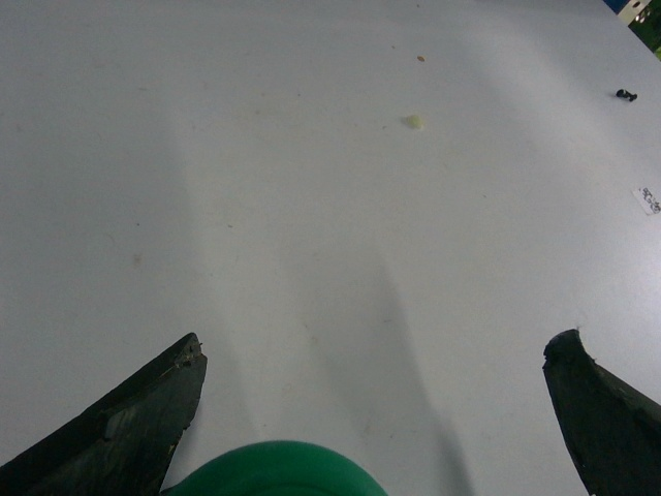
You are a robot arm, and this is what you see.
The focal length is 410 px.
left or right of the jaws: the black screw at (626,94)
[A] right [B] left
A
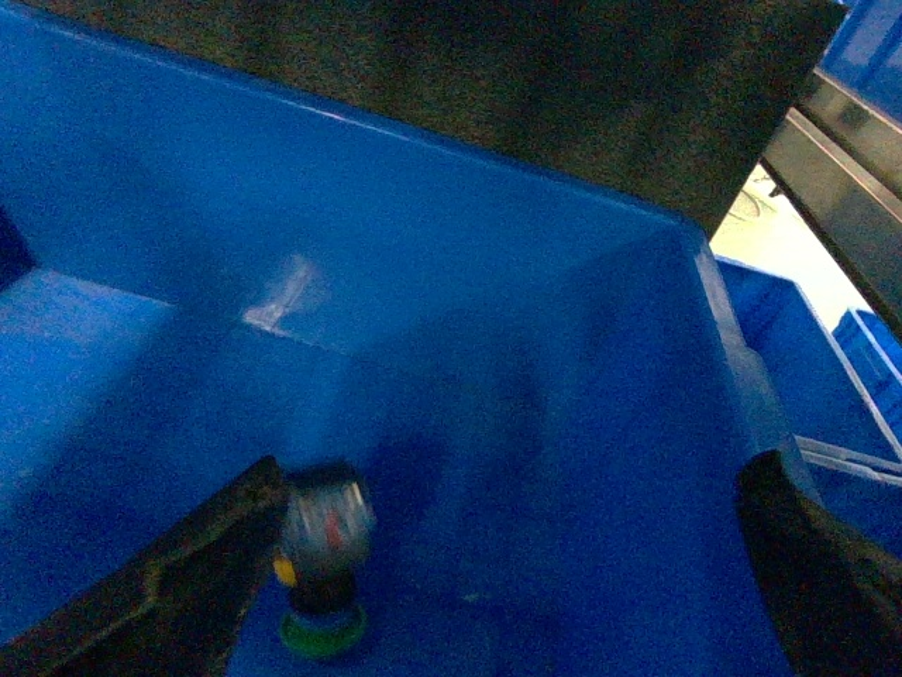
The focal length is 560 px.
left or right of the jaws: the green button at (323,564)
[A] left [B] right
A
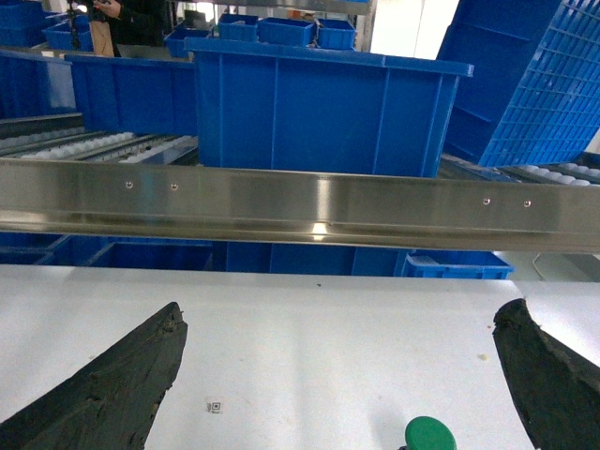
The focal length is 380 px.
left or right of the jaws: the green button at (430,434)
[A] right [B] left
A
